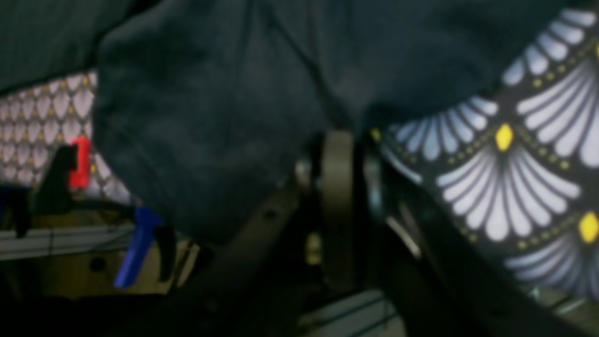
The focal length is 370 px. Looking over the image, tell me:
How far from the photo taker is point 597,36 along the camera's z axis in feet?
0.255

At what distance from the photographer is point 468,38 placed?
97 mm

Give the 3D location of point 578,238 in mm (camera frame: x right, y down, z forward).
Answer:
(63, 16, 75)

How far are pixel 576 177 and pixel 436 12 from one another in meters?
0.058

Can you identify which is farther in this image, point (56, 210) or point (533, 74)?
point (56, 210)

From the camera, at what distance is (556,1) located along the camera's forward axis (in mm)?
84

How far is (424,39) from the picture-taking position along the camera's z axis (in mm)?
102

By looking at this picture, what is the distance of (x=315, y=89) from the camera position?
0.123m

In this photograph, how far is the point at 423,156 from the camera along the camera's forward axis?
10.3 cm

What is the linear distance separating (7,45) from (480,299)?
48.3 cm

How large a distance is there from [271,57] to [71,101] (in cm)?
21.7

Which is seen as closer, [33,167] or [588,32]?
[588,32]

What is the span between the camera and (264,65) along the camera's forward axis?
14.0cm

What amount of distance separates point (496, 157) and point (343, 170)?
0.040 meters

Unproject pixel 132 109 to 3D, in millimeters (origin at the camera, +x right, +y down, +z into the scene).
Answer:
(-78, -28, 192)

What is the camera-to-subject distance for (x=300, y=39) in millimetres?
129

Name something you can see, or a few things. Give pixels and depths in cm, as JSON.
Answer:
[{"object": "cloth", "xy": [223, 76], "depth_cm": 15.4}]
